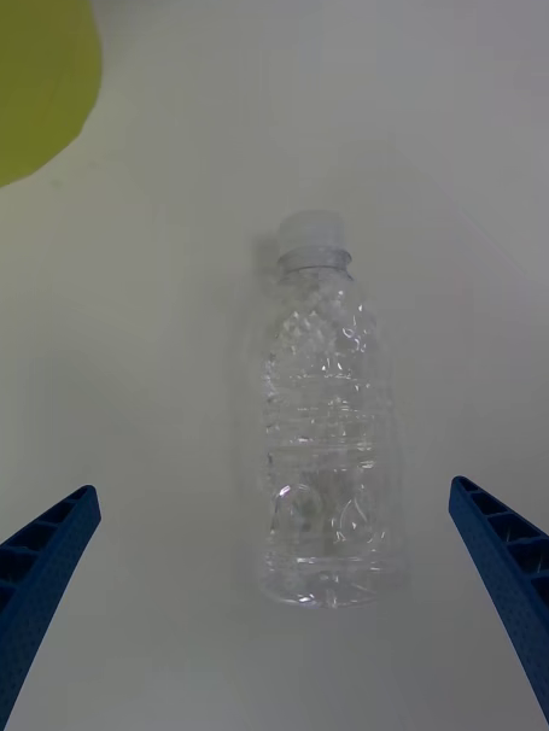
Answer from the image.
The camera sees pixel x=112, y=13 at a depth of 27.4 cm.
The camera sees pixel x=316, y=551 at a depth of 17.0 cm.
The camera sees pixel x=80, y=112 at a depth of 25.3 cm.
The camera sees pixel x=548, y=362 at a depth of 23.6 cm.
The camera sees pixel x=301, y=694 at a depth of 20.9 cm.
